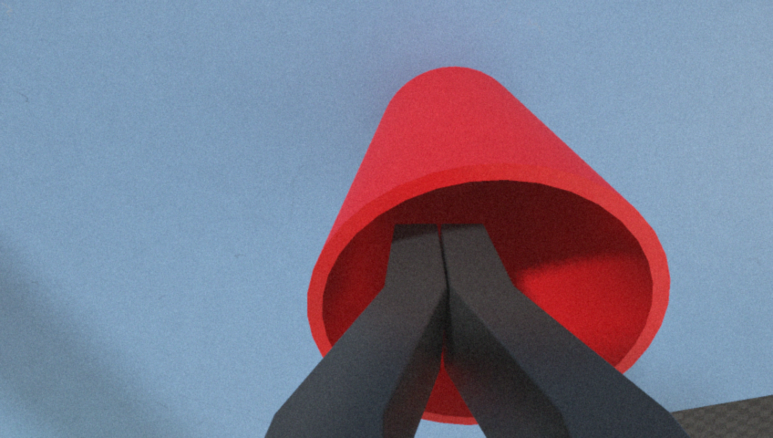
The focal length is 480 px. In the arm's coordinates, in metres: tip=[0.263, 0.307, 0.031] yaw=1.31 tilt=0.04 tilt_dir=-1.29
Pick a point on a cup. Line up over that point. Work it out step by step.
Cup: pixel (520, 218)
Spot straight below the gripper: (425, 131)
Error right in the image ≈ 0.028 m
Error up in the image ≈ -0.017 m
Image right, in the arm's axes = (cos(yaw), sin(yaw)) = (cos(1.31), sin(1.31)) = (0.258, 0.966)
Image up, in the arm's axes = (-sin(yaw), cos(yaw)) = (-0.966, 0.258)
Move = error right × image right + error up × image up = 0.028 × (0.258, 0.966) + (-0.017) × (-0.966, 0.258) = (0.024, 0.023) m
Target = tip + move = (0.263, 0.307) + (0.024, 0.023) = (0.287, 0.330) m
Length of the move = √(0.024² + 0.023²) = 0.033 m
Lined up to begin with (within 0.02 m)? 0.033 ≥ 0.02, so no
